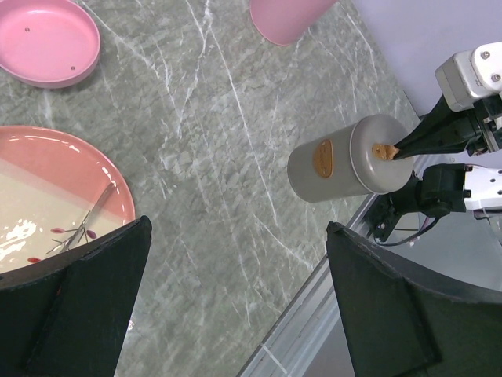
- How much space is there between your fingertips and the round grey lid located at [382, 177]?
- 30.1 centimeters.
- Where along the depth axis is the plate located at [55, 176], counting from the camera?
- 34.1 centimeters.
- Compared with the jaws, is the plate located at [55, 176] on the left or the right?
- Left.
